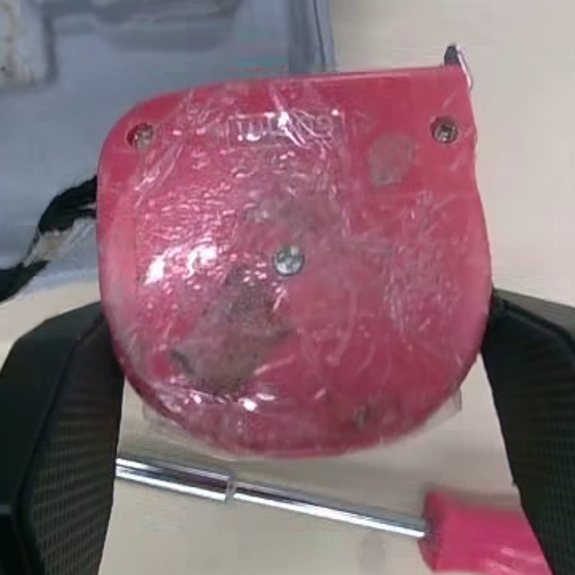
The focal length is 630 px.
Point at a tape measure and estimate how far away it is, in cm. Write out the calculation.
Location: (291, 321)
Edge pixels: (101, 284), (488, 251)
Apparent size = sqrt((488 - 101)^2 + (284 - 251)^2) = 388 px
True size ≈ 5.6 cm
Distance = focal length * true size / apparent size = 630 * 5.6 / 388 = 9.1 cm
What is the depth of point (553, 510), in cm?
8.0
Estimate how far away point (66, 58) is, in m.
0.161
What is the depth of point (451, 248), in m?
0.089
